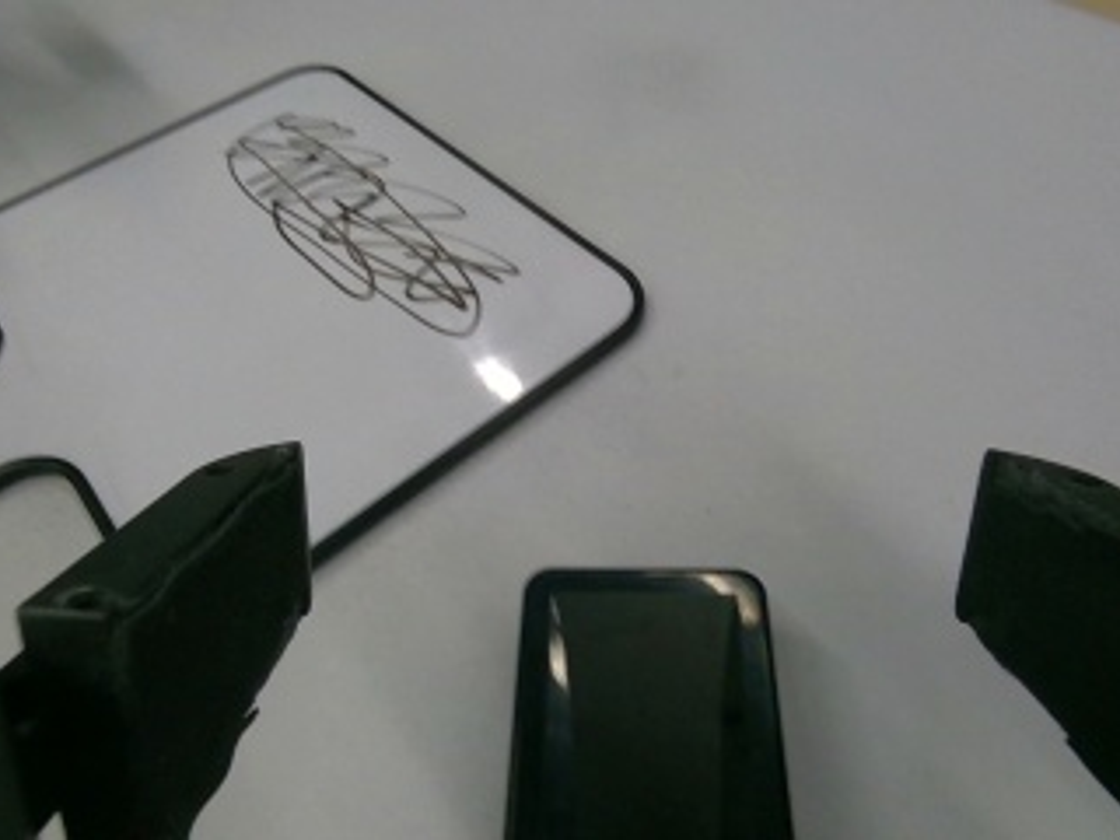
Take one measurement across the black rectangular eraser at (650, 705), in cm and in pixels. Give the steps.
Physical size ≈ 4.6 cm
Edge pixels: (516, 705), (775, 705)
Size in the image = 775 − 516 = 259 px
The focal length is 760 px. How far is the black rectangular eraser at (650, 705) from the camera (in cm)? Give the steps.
Distance from the camera = focal length × physical size / size in the image = 760 × 4.6 / 259 = 13.5 cm
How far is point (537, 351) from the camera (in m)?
0.217
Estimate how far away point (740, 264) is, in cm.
23.5
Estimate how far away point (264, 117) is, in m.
0.299
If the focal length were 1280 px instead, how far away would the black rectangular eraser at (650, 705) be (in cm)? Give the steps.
Distance from the camera = focal length × physical size / size in the image = 1280 × 4.6 / 259 = 22.7 cm
